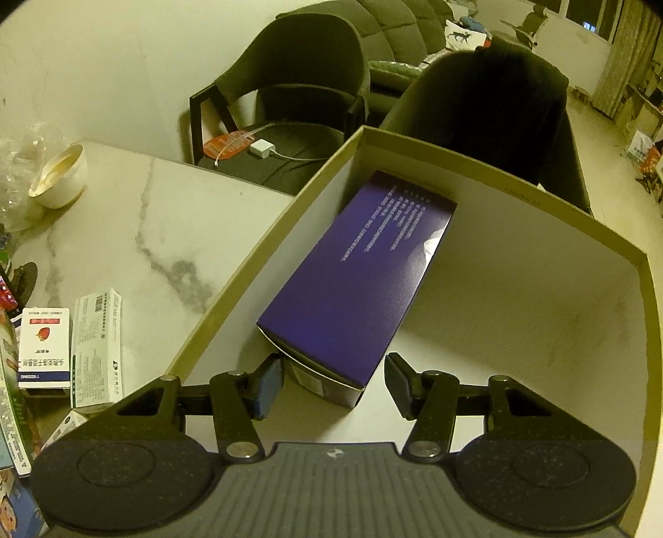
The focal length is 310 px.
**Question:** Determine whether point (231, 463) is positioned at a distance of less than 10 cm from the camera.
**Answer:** yep

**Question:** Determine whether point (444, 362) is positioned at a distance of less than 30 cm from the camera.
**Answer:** yep

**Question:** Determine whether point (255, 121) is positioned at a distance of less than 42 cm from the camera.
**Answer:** nope

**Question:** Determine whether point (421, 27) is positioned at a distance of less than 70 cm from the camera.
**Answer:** nope

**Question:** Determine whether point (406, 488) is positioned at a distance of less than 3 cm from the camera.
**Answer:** nope

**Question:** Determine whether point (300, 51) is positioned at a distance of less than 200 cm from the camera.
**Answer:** yep

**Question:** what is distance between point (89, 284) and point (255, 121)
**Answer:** about 98.7 cm

